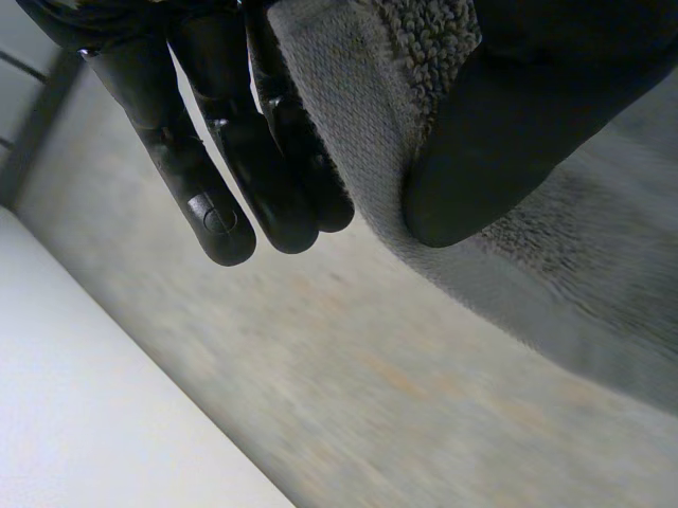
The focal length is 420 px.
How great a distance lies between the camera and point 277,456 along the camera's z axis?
592 millimetres

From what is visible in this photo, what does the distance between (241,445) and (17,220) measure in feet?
3.02

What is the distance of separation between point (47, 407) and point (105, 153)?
0.66 metres

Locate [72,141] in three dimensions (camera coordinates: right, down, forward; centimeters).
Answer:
(-71.0, -30.9, 109.4)

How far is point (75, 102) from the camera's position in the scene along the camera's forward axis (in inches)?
44.95

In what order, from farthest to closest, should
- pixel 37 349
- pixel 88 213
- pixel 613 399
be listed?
pixel 88 213, pixel 37 349, pixel 613 399

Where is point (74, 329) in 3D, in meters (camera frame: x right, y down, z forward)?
(-0.485, 0.132, 0.754)

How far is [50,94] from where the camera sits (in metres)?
1.15

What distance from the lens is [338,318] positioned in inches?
23.52

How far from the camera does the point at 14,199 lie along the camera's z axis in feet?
3.77

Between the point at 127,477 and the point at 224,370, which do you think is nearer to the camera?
the point at 127,477

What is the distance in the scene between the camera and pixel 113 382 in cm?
67.4

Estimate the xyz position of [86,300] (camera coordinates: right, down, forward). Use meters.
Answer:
(-0.532, 0.089, 0.865)

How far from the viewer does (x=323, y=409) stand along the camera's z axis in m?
0.57

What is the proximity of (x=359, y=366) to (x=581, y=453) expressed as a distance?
0.27 m

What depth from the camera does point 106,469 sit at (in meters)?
0.53

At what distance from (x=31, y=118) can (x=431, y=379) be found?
1268 mm

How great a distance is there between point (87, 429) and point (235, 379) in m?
0.21

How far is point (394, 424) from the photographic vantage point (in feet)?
1.72

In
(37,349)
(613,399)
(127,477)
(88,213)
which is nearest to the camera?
(613,399)

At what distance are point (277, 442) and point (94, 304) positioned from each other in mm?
533

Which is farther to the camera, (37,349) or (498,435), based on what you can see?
(37,349)

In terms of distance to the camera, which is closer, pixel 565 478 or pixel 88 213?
pixel 565 478
